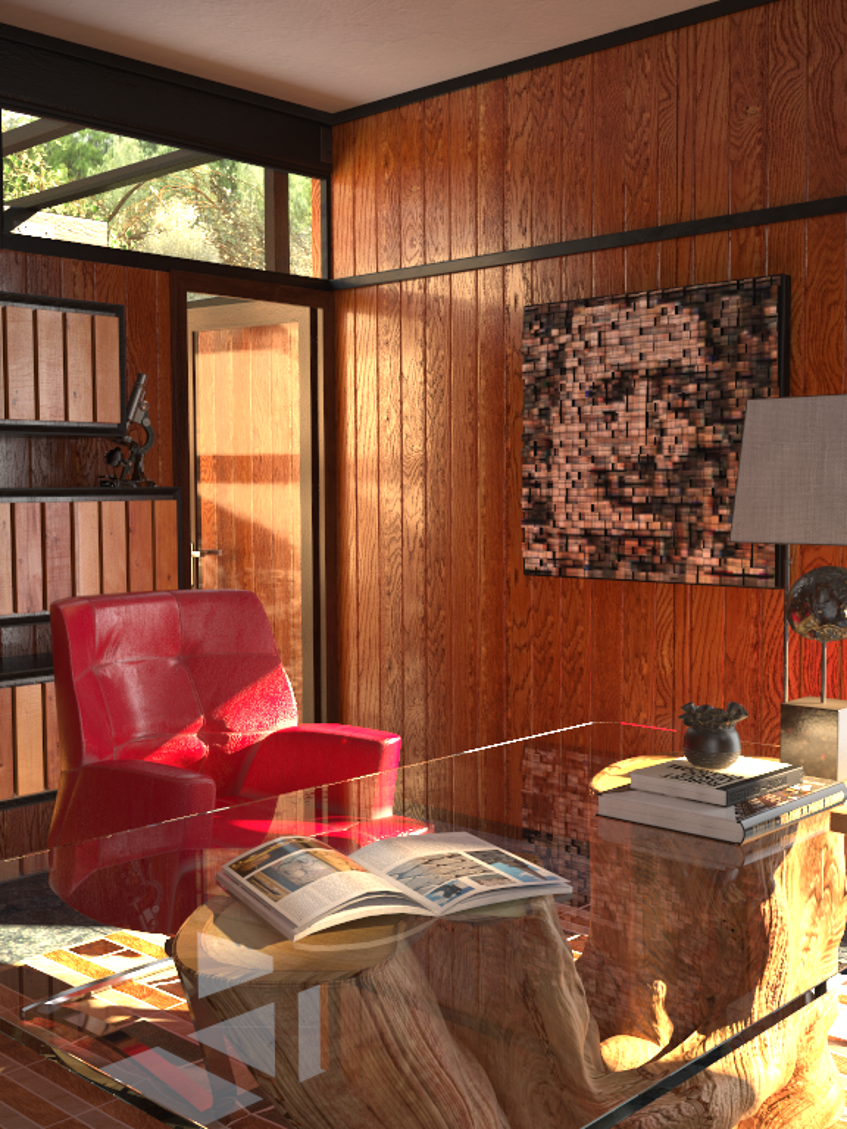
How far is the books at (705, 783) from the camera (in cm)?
229.5
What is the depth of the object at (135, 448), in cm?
402.0
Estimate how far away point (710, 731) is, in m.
2.251
